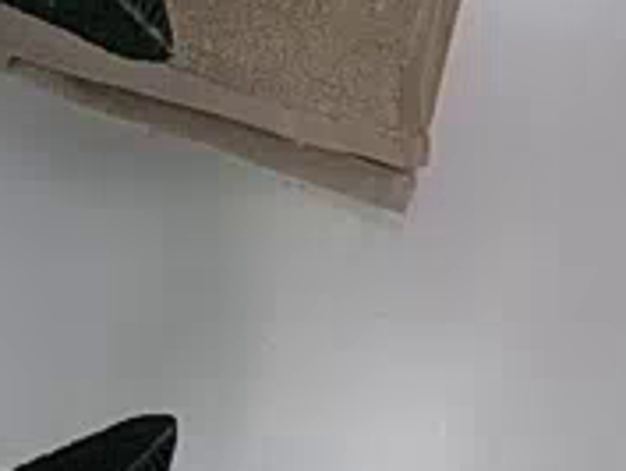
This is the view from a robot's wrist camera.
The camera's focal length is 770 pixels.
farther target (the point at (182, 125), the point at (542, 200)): The point at (542, 200).
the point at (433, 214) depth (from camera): 32.9 centimetres.
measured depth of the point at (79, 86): 26.9 centimetres.
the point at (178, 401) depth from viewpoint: 28.4 centimetres.
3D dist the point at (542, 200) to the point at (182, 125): 17.2 centimetres.
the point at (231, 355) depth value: 29.2 centimetres.
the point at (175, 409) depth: 28.4 centimetres.
